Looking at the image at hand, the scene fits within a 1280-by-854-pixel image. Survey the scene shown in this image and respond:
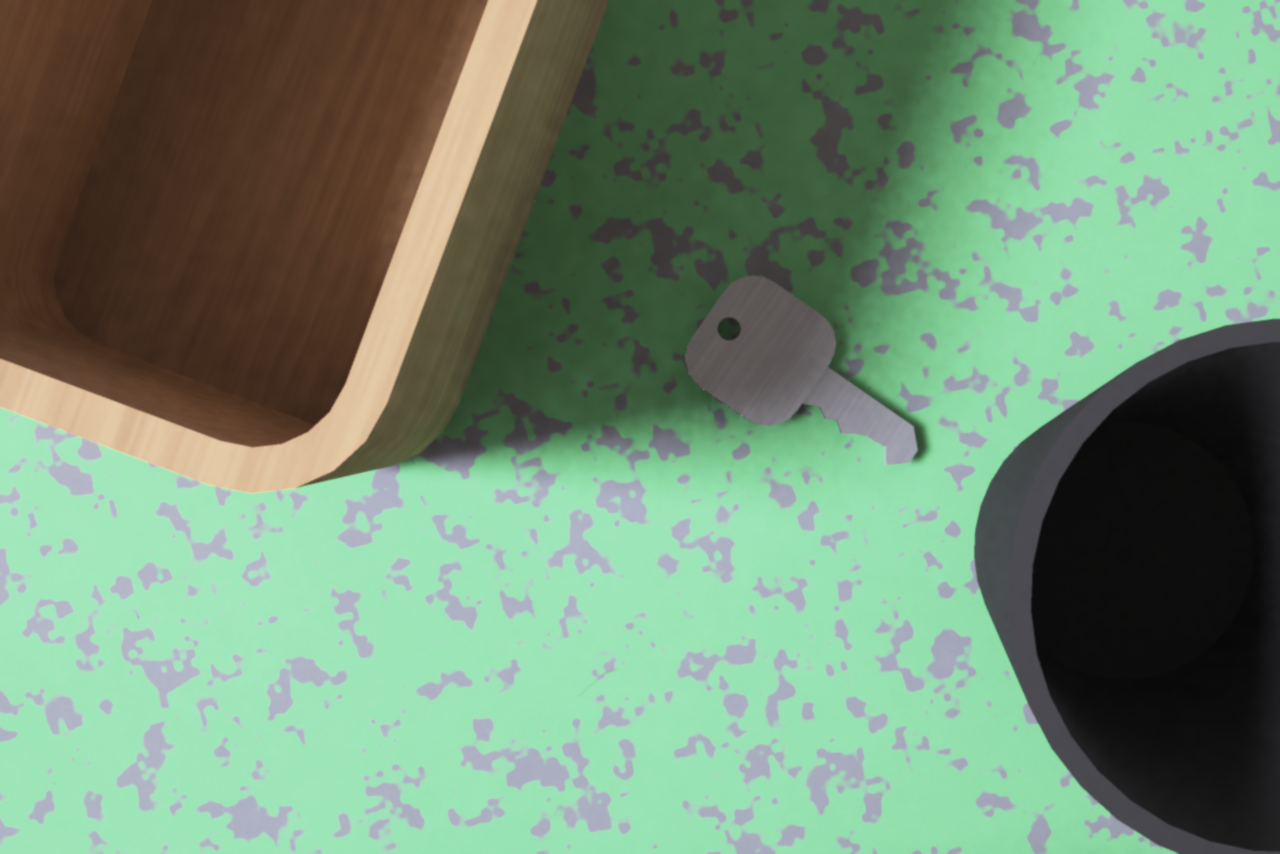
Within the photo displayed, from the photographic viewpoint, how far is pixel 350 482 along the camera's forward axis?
30.2 cm

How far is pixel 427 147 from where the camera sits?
298 mm

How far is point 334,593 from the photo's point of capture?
0.992ft

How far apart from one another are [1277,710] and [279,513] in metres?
0.17

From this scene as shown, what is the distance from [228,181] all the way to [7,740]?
0.10 metres

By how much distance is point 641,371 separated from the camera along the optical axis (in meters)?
0.30

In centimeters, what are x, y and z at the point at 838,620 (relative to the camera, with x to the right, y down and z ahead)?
(3.4, 3.4, 30.2)

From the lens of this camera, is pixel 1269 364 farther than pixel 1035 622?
No

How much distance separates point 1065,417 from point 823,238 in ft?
0.24

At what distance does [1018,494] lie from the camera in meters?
0.24

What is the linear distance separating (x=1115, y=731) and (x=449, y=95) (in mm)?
151

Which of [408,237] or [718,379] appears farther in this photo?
[718,379]

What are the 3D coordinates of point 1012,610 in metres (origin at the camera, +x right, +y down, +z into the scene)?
(0.048, 0.024, 0.224)

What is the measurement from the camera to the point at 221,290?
0.980 ft

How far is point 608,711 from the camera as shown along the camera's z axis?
302 mm

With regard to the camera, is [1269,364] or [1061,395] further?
[1061,395]

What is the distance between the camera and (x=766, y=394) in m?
0.30
